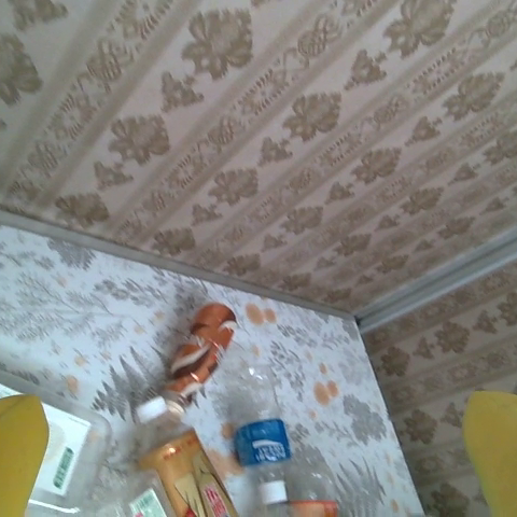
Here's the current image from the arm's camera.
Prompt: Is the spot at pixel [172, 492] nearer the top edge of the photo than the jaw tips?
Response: No.

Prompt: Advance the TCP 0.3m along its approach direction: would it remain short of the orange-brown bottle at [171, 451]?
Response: no

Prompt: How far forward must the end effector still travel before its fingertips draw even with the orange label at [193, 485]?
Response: 0.192m in the pointing direction.

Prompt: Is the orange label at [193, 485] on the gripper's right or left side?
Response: I'd say left.

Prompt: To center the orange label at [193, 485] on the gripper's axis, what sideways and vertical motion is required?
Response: In the gripper's frame, pointing the fingers straight at the orange label at [193, 485] calls for a shift of 0.052m to the left and 0.293m down.

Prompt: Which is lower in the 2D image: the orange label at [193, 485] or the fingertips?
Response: The orange label at [193, 485] is lower in the 2D image.

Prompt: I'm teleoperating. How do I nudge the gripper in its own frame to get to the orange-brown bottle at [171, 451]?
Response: Move 0.074m to the left, 0.268m down and 0.209m forward.

